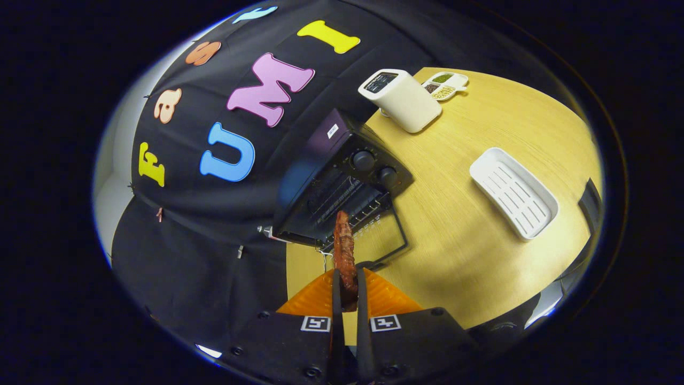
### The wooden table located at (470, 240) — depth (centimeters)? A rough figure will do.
That's 23 centimeters.

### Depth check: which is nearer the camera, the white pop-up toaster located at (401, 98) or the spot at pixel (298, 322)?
The spot at pixel (298, 322) is closer to the camera.

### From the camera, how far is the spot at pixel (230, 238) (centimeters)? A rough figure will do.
About 86 centimeters.

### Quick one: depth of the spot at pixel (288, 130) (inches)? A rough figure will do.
The depth is 28 inches.

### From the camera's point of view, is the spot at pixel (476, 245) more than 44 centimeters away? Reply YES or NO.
NO

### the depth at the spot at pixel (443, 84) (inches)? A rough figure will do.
Estimated at 14 inches.

